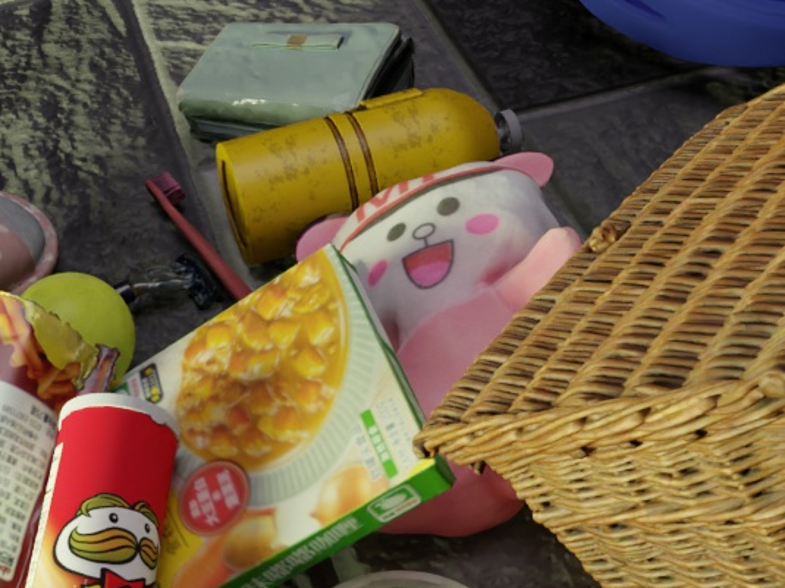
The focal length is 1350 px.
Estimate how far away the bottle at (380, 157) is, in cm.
74.8
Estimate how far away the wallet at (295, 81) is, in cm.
84.3
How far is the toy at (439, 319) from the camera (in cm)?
63.4
